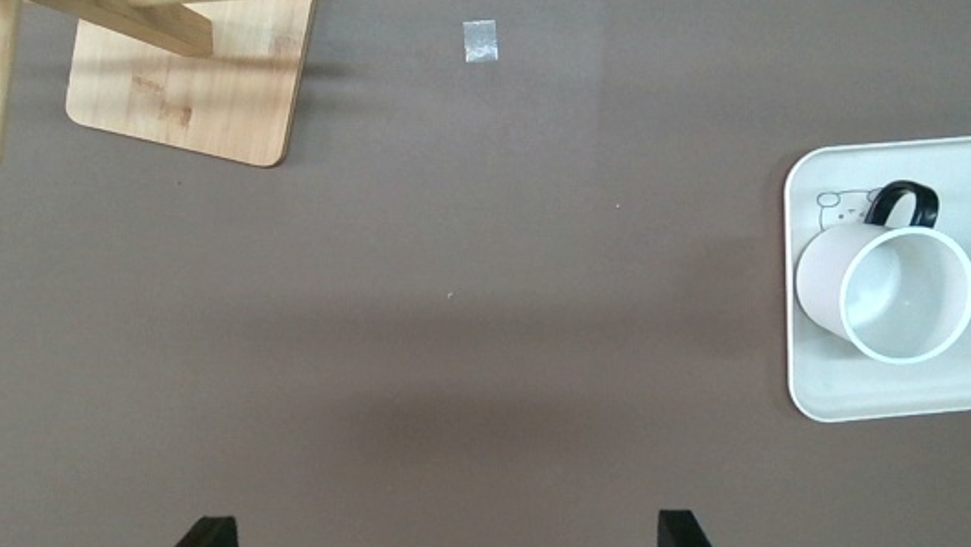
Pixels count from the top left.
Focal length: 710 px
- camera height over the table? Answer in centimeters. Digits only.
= 54.8
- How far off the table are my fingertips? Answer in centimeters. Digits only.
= 39.2
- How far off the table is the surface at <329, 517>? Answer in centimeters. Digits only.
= 0.0
